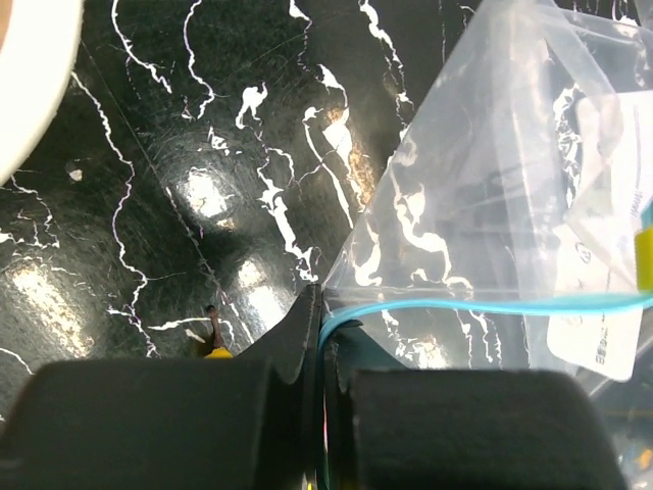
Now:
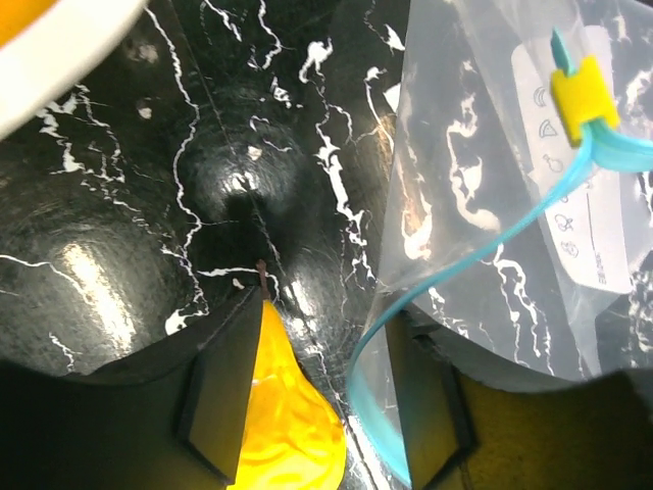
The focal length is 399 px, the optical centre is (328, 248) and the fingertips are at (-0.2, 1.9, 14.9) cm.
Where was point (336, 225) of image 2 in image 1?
[285, 264]
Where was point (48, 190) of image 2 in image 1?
out of view
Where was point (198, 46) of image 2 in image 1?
[126, 102]
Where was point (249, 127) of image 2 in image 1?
[188, 178]
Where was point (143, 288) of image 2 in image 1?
[90, 351]
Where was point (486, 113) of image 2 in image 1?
[424, 141]
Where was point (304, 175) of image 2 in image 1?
[249, 219]
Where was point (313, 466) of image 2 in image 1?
out of view
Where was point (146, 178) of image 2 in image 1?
[83, 240]
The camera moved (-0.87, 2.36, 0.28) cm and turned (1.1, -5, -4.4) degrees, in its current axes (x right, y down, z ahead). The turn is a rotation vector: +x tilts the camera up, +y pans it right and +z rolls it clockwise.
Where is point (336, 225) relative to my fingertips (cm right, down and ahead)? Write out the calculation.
Same point in image 1: (285, 264)
Lens distortion: small
With the camera's turn undone = (285, 264) rotated by (-1.1, 5, 4.4) degrees = (319, 270)
Parallax in y = 270 − 225 = 45 px
Pixels from centre = 270 − 248 = 22 px
Depth = (focal length × move down − pixels from centre × move ahead) ÷ parallax = (399 × 2.36 − 22 × 0.28) ÷ 45 = (941.64 − 6.16) ÷ 45 = 935.48 ÷ 45 = 20.8 cm
Right of the camera = (x − centre x) × depth ÷ focal length = (336 − 328) × 20.8 ÷ 399 = 0.4 cm
Down from the camera = (y − centre y) × depth ÷ focal length = (225 − 248) × 20.8 ÷ 399 = -1.2 cm
From the fingertips = (right, down, depth) − fingertips = (0.4, -1.2, 20.8) − (-0.2, 1.9, 14.9) = (0.6, -3.1, 5.9) cm
Would the fingertips close on that exact spot? no
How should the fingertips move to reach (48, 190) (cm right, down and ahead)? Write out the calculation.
Same point in image 1: out of view, so can't triangulate
Depth by eye ≈ 16.3 cm
Right of the camera ≈ -11.6 cm
Down from the camera ≈ -2.4 cm
From the fingertips = (right, down, depth) − fingertips = (-11.6, -2.4, 16.3) − (-0.2, 1.9, 14.9) = (-11.4, -4.3, 1.4) cm
Would the fingertips close on that exact spot? no
